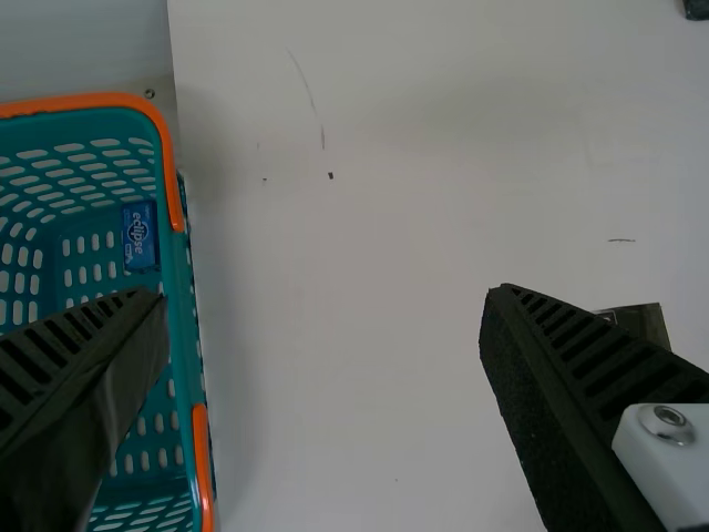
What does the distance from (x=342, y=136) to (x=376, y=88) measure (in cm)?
5.6

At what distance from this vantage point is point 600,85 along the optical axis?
15.46 inches

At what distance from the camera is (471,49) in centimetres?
39.9

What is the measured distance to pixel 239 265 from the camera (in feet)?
1.202

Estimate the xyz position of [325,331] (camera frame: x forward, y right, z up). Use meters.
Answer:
(0.356, -0.024, -0.060)

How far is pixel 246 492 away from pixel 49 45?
1.634ft

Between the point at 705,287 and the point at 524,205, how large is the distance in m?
0.165

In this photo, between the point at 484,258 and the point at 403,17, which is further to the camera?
the point at 403,17

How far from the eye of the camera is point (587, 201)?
0.374 metres

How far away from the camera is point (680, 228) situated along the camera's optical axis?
37.0 centimetres

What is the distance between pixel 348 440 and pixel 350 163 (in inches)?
9.10

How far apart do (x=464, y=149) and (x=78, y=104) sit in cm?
32.4

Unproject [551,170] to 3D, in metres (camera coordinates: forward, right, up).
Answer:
(0.379, 0.173, 0.079)

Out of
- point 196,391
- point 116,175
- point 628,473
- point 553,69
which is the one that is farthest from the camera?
point 116,175

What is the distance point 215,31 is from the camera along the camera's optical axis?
1.322 feet

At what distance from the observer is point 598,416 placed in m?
0.071

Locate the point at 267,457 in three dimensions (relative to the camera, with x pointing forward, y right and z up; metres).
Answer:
(0.340, -0.069, -0.156)

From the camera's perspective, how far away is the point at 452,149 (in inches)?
15.08

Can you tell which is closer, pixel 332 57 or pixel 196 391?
pixel 196 391

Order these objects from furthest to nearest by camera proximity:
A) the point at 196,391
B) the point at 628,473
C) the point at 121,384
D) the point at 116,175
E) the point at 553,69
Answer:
the point at 116,175, the point at 553,69, the point at 196,391, the point at 121,384, the point at 628,473

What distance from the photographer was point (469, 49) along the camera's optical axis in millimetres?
399

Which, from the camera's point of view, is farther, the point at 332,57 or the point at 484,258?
the point at 332,57

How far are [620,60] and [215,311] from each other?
43.1 centimetres
